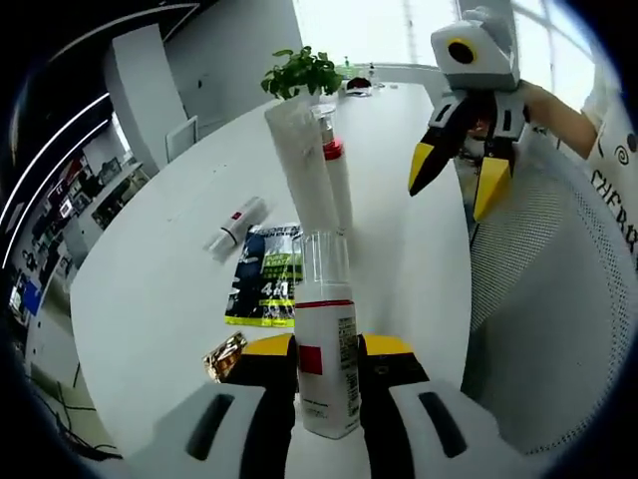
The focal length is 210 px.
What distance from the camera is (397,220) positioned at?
287 millimetres

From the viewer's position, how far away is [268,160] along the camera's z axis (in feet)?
1.639

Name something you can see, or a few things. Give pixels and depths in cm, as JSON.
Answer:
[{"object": "potted green plant", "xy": [299, 70], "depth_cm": 70.9}, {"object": "green-and-black sachet", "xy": [261, 287], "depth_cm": 24.6}]

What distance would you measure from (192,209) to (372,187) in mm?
393

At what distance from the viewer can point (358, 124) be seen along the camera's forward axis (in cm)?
59.4

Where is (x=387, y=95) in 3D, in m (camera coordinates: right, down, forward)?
(0.350, -0.788, 0.929)

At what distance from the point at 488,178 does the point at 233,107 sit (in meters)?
3.210

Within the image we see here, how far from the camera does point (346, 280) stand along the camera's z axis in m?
0.111

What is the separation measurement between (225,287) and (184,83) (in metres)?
3.665

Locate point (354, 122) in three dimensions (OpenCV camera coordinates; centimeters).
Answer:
(10.1, -38.2, 61.5)

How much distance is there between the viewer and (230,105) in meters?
2.344

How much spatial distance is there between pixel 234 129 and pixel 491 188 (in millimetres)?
1087

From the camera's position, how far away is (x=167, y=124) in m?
1.872

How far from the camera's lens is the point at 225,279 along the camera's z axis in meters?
0.266

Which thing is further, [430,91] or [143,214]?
[430,91]

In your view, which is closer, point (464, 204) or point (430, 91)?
point (464, 204)

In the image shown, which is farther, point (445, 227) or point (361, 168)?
point (361, 168)

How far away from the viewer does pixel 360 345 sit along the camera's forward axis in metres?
0.096
